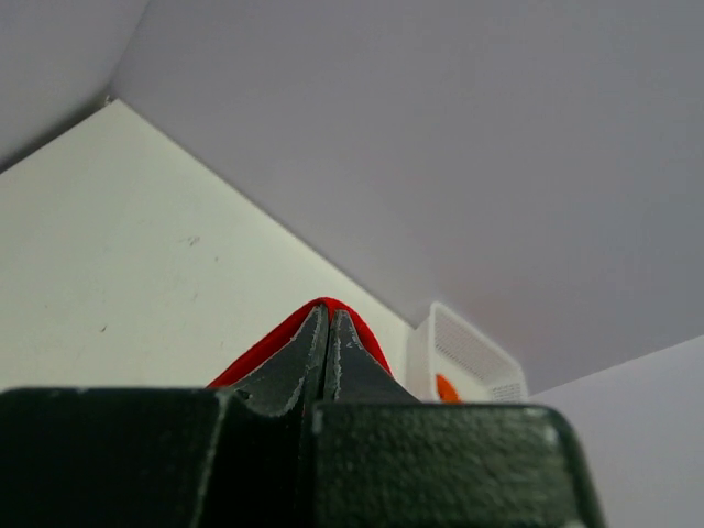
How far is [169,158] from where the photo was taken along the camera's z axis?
30.86 inches

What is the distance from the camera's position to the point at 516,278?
0.895 metres

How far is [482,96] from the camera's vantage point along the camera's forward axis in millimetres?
666

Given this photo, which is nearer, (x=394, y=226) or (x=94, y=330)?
(x=94, y=330)

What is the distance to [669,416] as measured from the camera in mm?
872

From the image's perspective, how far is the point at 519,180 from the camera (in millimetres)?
749

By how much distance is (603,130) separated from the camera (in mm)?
667

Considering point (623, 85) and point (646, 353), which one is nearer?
point (623, 85)

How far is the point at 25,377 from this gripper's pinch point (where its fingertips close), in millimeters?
495

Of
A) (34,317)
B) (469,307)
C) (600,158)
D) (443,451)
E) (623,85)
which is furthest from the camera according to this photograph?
(469,307)

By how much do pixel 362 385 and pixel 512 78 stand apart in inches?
26.85

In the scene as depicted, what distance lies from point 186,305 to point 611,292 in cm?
81.4

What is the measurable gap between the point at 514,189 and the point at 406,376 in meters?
0.436

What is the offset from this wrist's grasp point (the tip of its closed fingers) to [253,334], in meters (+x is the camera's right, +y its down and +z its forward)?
(-0.154, 0.095, 0.564)

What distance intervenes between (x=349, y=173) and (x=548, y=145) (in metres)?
0.341

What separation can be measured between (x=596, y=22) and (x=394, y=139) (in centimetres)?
32.4

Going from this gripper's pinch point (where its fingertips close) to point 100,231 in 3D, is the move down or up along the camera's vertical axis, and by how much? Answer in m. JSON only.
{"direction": "up", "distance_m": 0.069}

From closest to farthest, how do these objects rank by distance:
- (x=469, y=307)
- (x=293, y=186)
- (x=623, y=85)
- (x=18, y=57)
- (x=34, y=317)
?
(x=18, y=57) → (x=34, y=317) → (x=623, y=85) → (x=293, y=186) → (x=469, y=307)

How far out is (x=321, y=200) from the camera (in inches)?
33.34

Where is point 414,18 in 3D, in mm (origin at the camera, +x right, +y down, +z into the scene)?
(91, -356, 612)

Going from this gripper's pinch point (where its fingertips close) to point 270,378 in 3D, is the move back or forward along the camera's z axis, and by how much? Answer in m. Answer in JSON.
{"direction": "back", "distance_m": 0.064}

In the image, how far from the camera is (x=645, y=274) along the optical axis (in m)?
0.834

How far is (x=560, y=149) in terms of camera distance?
0.699 meters

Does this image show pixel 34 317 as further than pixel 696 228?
No

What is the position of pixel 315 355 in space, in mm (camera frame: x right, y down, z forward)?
(-8, 21, 100)

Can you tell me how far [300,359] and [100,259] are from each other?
61.1 centimetres

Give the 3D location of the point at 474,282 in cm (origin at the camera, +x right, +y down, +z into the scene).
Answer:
(26.5, 3.3, 91.8)
